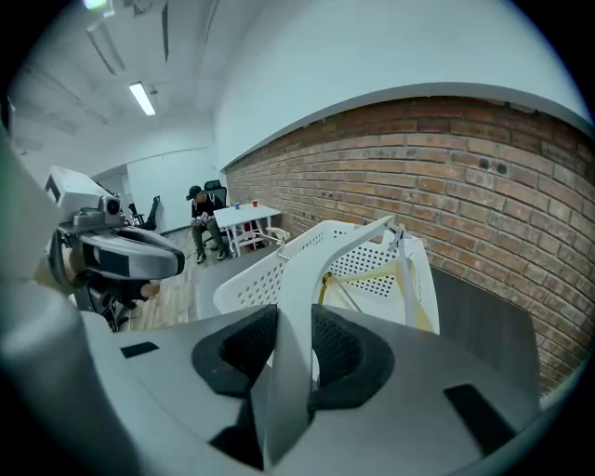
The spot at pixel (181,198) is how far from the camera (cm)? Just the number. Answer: 306.3
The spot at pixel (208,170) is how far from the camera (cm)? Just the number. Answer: 326.3
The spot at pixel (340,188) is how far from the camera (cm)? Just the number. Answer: 77.8
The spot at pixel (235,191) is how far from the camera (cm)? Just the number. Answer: 288.9
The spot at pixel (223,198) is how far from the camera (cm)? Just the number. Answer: 243.4
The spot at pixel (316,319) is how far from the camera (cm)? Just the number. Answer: 9.6
